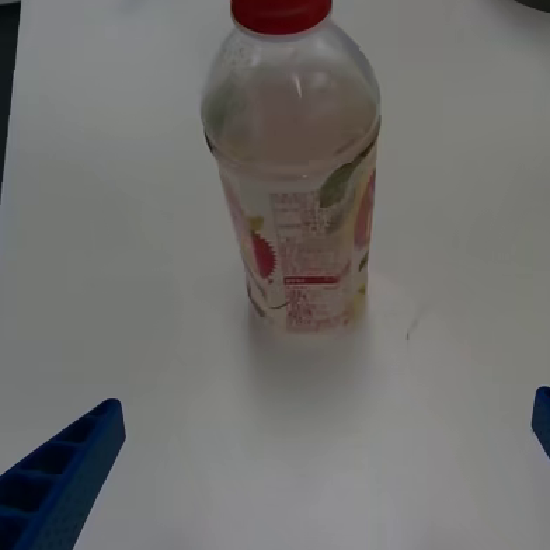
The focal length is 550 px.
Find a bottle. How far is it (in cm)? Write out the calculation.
Position in the image: (292, 124)
Edges: (201, 114), (378, 128)
Size in pixels = √((378 − 201)² + (128 − 114)²) = 178 px
Real size ≈ 6.3 cm
Depth = focal length × real size ÷ size in pixels = 550 × 6.3 ÷ 178 = 19.5 cm
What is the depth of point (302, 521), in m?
0.26
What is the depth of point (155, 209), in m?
0.36
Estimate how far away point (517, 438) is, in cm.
27.9
